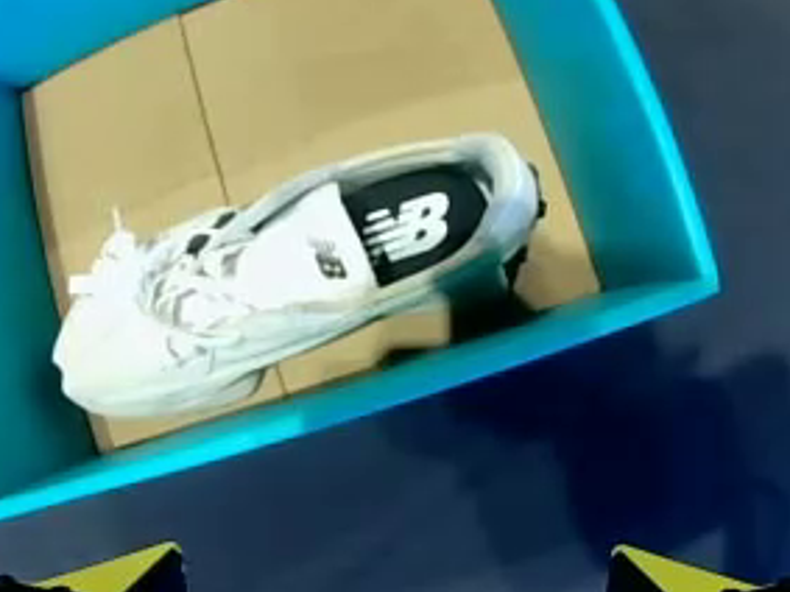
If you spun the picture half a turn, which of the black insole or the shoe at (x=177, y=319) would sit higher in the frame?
the shoe
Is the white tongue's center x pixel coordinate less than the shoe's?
no
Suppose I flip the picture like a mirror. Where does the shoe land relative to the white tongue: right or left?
right
